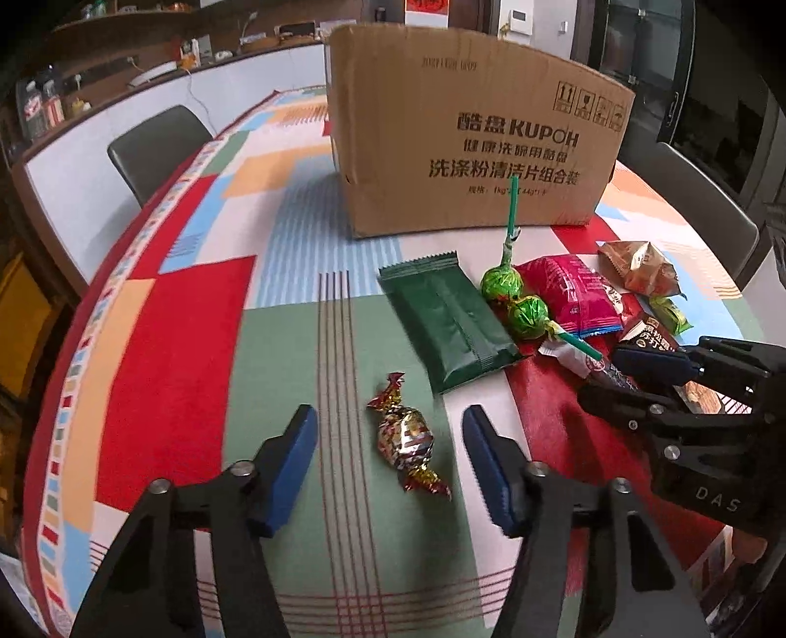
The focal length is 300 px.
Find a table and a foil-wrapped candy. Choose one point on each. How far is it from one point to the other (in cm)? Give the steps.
Table: pixel (162, 334), depth ≈ 16.3 cm
Foil-wrapped candy: pixel (406, 437), depth ≈ 11.8 cm
Difference in the image plane ≈ 16.5 cm
Depth difference = 16.3 - 11.8 = 4.5 cm
Straight-line distance = √(difference in the image plane² + depth difference²) = √(16.5² + 4.5²) = 17.1 cm
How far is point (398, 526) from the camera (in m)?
0.108
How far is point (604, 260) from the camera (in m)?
0.215
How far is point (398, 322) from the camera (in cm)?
17.0
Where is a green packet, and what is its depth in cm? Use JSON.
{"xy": [447, 322], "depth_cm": 15.9}
